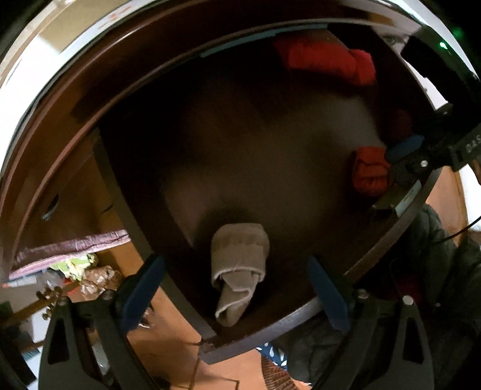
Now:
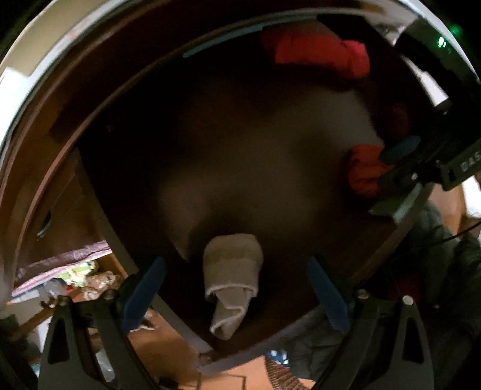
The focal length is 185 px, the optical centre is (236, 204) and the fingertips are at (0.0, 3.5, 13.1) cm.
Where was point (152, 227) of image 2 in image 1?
[162, 212]
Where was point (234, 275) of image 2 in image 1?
[242, 259]
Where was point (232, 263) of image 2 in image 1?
[240, 248]
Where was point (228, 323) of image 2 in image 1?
[234, 308]
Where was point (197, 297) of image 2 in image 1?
[203, 284]
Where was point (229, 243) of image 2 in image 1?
[238, 230]
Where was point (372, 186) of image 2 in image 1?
[375, 185]
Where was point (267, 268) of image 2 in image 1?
[270, 264]
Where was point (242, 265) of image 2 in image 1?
[250, 249]
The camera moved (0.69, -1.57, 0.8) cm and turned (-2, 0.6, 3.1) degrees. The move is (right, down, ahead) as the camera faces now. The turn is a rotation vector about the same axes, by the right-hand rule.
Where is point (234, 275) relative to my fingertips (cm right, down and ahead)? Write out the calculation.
Same point in image 1: (242, 259)
Lens distortion: too large to triangulate
Estimated depth: about 12.9 cm
Right of the camera: about -0.1 cm
Down from the camera: about 5.2 cm
From the fingertips = (right, down, depth) - fingertips = (-0.1, 5.2, 12.9) - (0.0, 3.5, 13.1) = (-0.1, 1.7, -0.2) cm
Would the fingertips close on that exact spot? maybe
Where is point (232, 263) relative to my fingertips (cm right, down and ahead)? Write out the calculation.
Same point in image 1: (240, 248)
Lens distortion: small
With the camera's turn undone = (240, 248) rotated by (2, -0.6, -3.1) degrees = (240, 241)
Disparity in y = 241 - 263 = -22 px
Pixels from centre = 241 - 204 = 37 px
Depth = (focal length * move down - pixels from centre * move ahead) / disparity = (185 * (-1.57) - 37 * 0.8) / (-22) = (-290.45 - 29.6) / (-22) = -320.05 / (-22) = 14.5 cm
Right of the camera: about -0.3 cm
Down from the camera: about 4.8 cm
From the fingertips = (right, down, depth) - fingertips = (-0.3, 4.8, 14.5) - (0.0, 3.5, 13.1) = (-0.3, 1.3, 1.4) cm
Would the fingertips close on that exact spot? maybe
